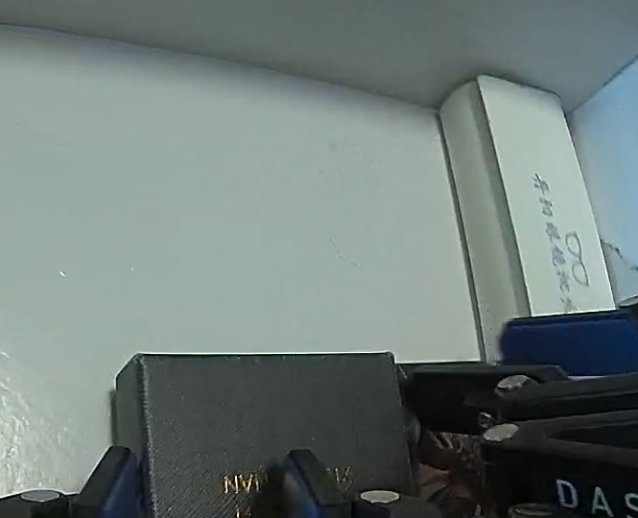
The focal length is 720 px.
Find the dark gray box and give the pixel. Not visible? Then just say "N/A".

(264, 426)

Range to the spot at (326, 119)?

about 27 cm

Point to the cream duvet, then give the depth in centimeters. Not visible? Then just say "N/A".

N/A

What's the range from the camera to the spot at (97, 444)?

about 19 cm

